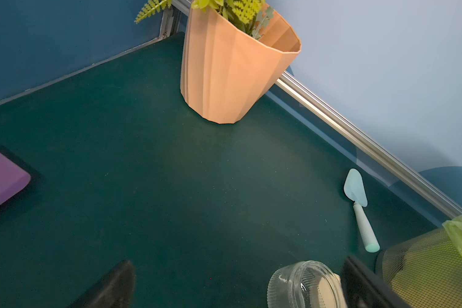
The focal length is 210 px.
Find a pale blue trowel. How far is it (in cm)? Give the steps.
Location: (354, 189)
Edge pixels: (349, 171), (370, 252)
Size in pixels = sqrt((370 - 349)**2 + (252 - 171)**2) = 84 px
Actual size ~ 18.3 cm
Distance = focal length * actual size / size in pixels = 210 * 18.3 / 84 = 45.8 cm
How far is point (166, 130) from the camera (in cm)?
34.7
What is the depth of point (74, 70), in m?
0.352
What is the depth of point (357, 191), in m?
0.486
